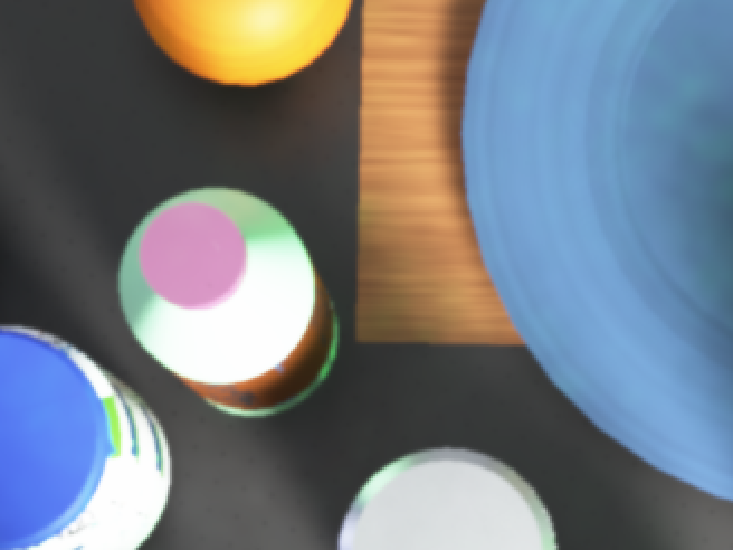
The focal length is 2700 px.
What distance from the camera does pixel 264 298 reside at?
0.81 meters

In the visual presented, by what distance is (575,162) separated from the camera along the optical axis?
945 mm

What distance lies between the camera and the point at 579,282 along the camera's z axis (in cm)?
93.7

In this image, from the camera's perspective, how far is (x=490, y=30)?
3.109ft

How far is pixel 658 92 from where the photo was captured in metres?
0.95

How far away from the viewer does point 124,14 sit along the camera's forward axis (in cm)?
97.3
